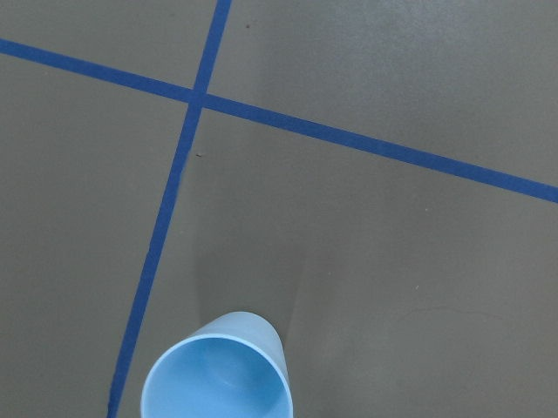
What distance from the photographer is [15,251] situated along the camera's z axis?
0.293 metres

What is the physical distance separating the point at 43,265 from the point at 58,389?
0.092m

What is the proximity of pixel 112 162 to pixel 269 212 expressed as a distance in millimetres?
118

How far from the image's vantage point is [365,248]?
0.905 ft

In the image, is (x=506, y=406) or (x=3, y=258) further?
(x=3, y=258)

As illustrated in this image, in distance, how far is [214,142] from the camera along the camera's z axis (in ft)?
0.923

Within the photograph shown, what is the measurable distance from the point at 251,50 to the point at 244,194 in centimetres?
10.0

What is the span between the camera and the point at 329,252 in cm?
27.8

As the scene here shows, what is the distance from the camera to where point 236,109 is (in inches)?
11.02

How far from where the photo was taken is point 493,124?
0.269 metres

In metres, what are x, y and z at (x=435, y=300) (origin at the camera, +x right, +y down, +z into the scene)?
(0.106, 0.064, 0.274)

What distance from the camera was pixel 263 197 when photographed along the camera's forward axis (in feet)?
0.918

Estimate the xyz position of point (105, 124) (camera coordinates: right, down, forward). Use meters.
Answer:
(-0.124, -0.059, 0.286)

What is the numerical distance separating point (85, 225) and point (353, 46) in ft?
0.743

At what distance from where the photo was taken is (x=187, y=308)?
28.5cm

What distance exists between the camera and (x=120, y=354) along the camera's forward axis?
0.947 feet

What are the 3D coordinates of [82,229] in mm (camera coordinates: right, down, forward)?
(-141, 16, 289)

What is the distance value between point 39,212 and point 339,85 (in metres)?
0.232

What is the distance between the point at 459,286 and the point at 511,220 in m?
0.056

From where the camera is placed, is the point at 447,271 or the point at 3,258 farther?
the point at 3,258
